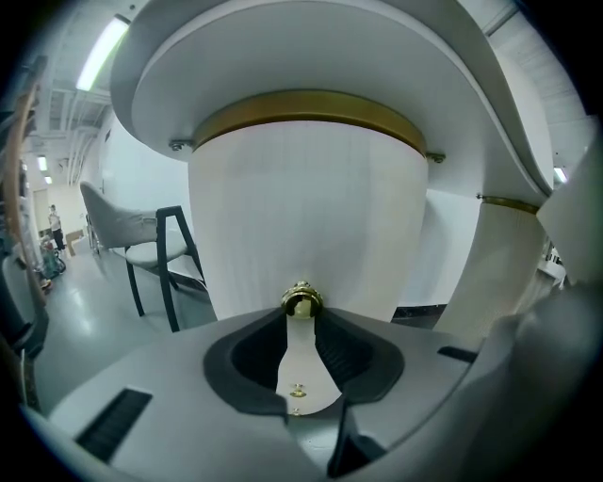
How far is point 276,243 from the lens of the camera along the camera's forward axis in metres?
0.114

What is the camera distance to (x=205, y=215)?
12.1cm

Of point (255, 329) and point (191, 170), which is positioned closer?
point (255, 329)

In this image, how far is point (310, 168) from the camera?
0.099 meters

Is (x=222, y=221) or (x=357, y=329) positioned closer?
(x=357, y=329)

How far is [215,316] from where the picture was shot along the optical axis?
28.84 inches

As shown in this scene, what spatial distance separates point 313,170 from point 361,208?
0.157 ft

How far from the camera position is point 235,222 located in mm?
114

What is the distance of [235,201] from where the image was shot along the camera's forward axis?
110 millimetres

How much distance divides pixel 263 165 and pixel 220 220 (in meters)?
0.061

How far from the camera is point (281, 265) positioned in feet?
0.384

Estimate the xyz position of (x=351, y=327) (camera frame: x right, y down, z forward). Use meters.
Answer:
(0.031, 0.053, 0.075)

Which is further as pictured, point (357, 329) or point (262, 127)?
point (262, 127)

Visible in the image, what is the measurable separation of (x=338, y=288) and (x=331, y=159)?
0.353ft

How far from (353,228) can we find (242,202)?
92 mm

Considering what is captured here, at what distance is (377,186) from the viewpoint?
105 millimetres

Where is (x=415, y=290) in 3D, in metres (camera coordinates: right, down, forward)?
(0.668, 0.304, 0.677)

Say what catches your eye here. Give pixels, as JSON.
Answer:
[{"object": "brass band", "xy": [311, 107]}, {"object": "black chair", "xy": [165, 249]}]
